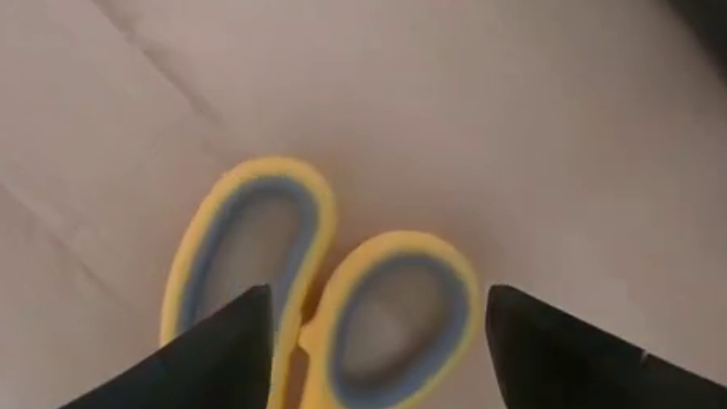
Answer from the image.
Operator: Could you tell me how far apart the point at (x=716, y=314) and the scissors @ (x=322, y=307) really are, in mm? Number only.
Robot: 121
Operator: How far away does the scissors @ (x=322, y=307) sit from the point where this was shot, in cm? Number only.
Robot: 13.9
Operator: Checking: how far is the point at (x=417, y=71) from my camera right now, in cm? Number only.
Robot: 14.5
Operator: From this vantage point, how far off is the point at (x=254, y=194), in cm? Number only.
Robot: 13.8
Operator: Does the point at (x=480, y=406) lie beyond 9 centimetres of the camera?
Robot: Yes
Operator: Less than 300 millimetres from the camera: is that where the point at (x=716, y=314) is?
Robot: Yes
